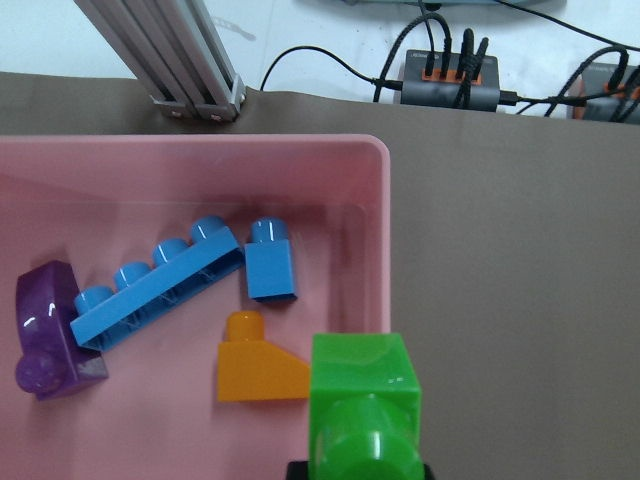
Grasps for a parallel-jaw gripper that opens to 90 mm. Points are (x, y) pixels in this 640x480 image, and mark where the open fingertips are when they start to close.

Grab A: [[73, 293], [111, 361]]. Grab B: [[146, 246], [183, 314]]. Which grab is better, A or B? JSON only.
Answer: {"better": "B", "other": "off_balance"}

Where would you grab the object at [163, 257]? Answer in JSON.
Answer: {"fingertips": [[144, 247], [182, 314]]}

